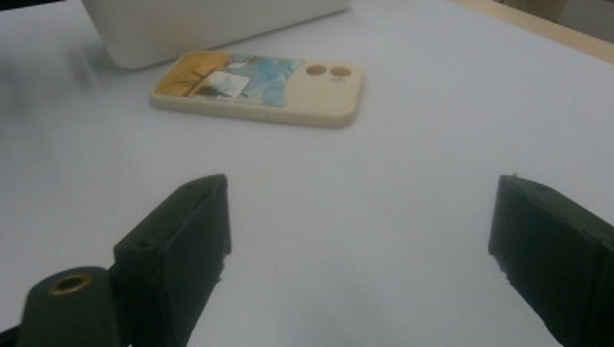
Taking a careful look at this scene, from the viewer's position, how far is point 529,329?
17.0 centimetres

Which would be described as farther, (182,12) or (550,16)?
(550,16)

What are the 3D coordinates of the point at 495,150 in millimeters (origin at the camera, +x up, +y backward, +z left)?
(16, -255, -134)

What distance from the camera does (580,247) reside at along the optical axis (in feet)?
0.22

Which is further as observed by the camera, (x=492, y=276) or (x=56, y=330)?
(x=492, y=276)

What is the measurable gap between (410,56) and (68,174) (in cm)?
29.5

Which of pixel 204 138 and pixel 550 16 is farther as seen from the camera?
pixel 550 16

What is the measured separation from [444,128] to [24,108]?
33.1 centimetres

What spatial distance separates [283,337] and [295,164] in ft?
0.38

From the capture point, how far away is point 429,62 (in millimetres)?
340

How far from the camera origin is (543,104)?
0.29 meters

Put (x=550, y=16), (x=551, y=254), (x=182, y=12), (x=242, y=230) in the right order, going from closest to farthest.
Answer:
(x=551, y=254)
(x=242, y=230)
(x=182, y=12)
(x=550, y=16)

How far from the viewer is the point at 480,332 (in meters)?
0.17

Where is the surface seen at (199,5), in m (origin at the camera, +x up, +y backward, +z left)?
(0.149, -0.331, 0.095)

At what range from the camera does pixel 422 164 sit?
0.25m

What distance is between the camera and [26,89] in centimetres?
32.3

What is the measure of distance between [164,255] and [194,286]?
14 mm

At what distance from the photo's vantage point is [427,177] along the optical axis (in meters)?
0.24

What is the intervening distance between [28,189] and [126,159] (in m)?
0.06

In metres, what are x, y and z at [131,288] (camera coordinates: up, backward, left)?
(-0.020, -0.066, 0.031)

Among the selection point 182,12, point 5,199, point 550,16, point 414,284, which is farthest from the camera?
point 550,16

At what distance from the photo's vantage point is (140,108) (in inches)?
11.86

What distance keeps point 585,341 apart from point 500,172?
19.2 cm
